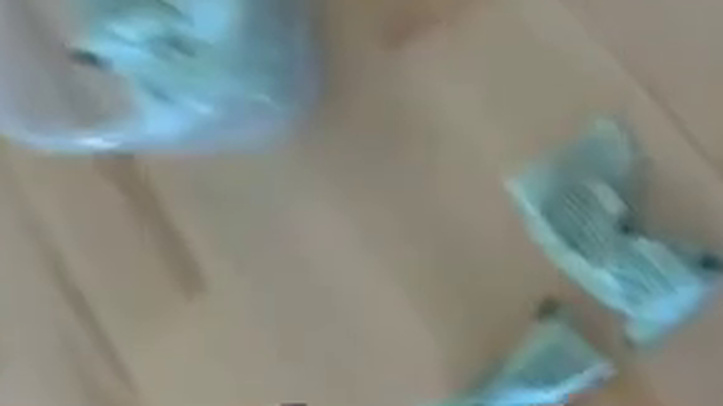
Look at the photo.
Please tell me the depth of pixel (x=200, y=215) as seen from the camera. Tell me briefly. Answer: Measured from the camera, pixel (x=200, y=215) is 25.7 cm away.
Quick one: depth of pixel (x=26, y=100)? Use a full sentence. Answer: From the look of it, pixel (x=26, y=100) is 29.5 cm from the camera.
Estimate the camera's range to pixel (x=479, y=262). Use a full sentence. Answer: In this image, the depth of pixel (x=479, y=262) is roughly 21.9 cm.
Which one's nearer, pixel (x=622, y=382) or pixel (x=248, y=287)? Use a full sentence. Answer: Of the two, pixel (x=622, y=382) and pixel (x=248, y=287), the one nearest the camera is pixel (x=622, y=382).
What's the distance to pixel (x=517, y=377) from the camera position? Tell me briefly. Answer: Pixel (x=517, y=377) is at a depth of 19.8 cm.
I'd like to know the distance between pixel (x=517, y=377) and pixel (x=248, y=287). Tell me briefly. Answer: The distance of pixel (x=517, y=377) from pixel (x=248, y=287) is about 9.0 cm.
How far off is pixel (x=115, y=387) from whoever took this picture? Use a full sentence. Answer: In this image, the depth of pixel (x=115, y=387) is roughly 26.2 cm.
